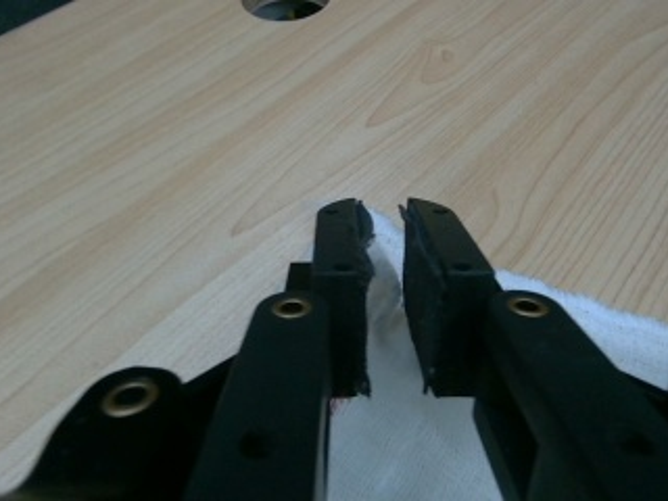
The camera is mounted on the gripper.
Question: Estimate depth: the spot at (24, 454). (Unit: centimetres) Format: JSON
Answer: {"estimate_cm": 13.4}

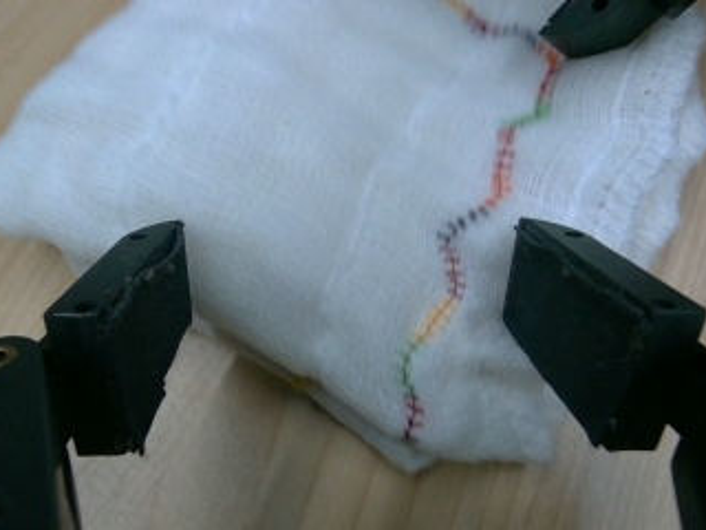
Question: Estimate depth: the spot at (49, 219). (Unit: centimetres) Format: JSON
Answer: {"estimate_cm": 9.7}

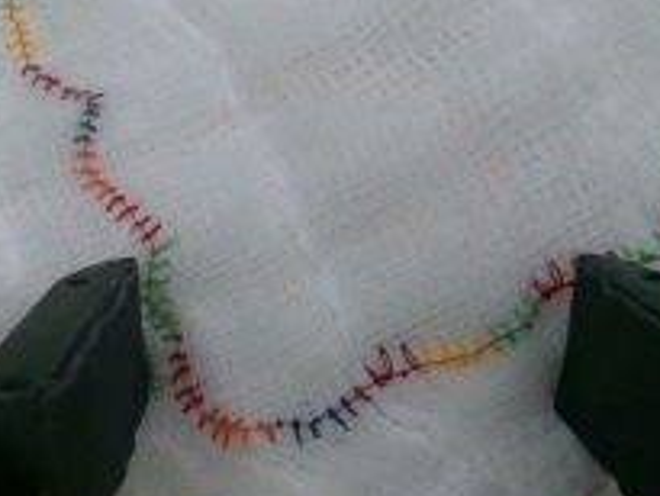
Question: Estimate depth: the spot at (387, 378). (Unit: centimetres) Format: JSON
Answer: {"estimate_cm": 8.8}

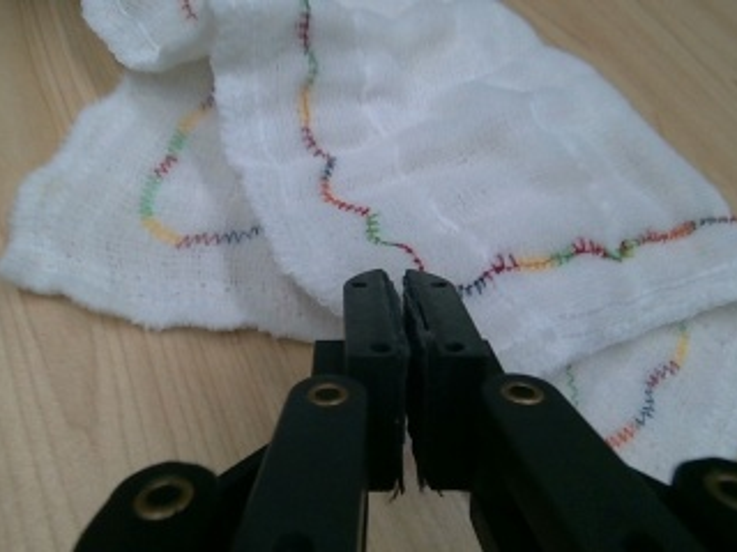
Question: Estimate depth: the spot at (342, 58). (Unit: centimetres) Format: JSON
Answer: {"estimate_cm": 16.9}

